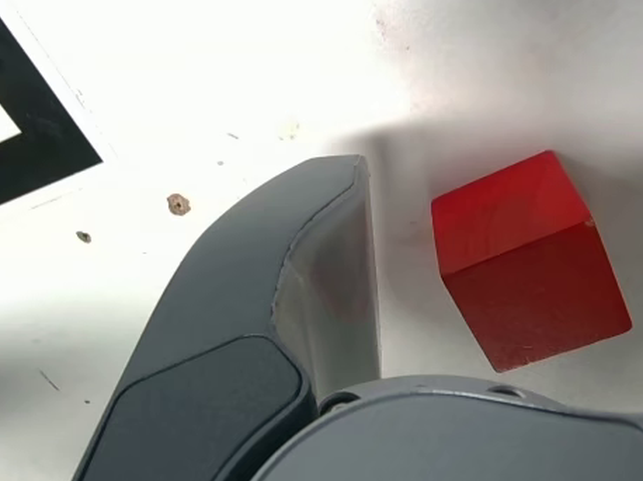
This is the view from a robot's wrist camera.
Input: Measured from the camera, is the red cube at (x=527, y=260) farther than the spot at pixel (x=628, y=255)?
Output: no
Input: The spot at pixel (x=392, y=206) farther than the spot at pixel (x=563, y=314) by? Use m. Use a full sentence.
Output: The additional distance from the camera to the spot at pixel (x=392, y=206), beyond the spot at pixel (x=563, y=314), is 0.032 m.
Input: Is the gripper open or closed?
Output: Open
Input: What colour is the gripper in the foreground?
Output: Dark grey
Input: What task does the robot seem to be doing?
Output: Reaching to pick up a block
